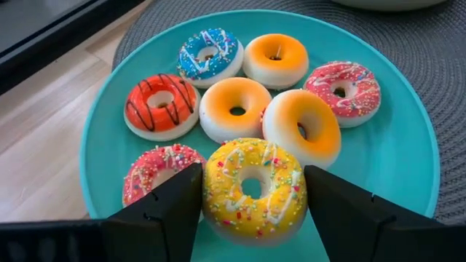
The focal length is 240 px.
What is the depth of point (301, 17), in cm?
18.1
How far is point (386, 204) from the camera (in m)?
0.069
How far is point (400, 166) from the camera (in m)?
0.131
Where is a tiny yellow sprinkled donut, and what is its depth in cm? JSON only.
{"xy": [259, 221], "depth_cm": 8.6}
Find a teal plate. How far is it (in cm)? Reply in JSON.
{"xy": [387, 161], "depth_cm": 13.7}
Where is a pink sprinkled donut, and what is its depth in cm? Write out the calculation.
Pixel: (340, 81)
Opposite edges: (323, 65), (372, 116)
Apparent span = sqrt((372 - 323)^2 + (116 - 65)^2) = 71 px
Actual span ≈ 4.5 cm
Depth = focal length * actual span / apparent span = 240 * 4.5 / 71 = 15.2 cm
